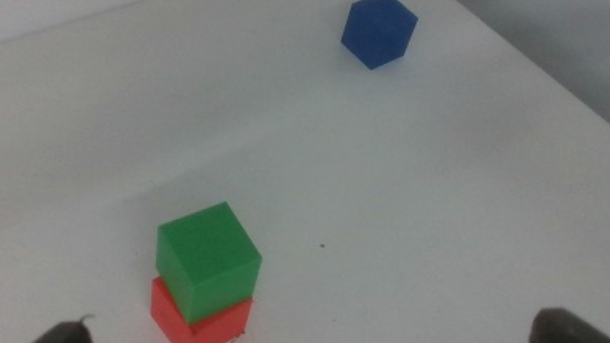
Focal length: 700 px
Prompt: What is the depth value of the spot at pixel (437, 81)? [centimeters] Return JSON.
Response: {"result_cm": 72.8}

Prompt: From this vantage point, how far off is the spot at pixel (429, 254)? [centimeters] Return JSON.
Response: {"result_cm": 59.1}

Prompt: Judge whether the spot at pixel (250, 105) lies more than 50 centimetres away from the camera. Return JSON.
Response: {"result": true}

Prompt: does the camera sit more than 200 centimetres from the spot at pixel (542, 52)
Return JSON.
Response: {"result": false}

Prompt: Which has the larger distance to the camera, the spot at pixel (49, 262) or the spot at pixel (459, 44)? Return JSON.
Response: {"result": "spot at pixel (459, 44)"}

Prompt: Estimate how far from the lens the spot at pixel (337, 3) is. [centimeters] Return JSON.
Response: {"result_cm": 78.3}

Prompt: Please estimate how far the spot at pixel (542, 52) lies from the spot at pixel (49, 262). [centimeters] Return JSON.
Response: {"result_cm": 69.9}

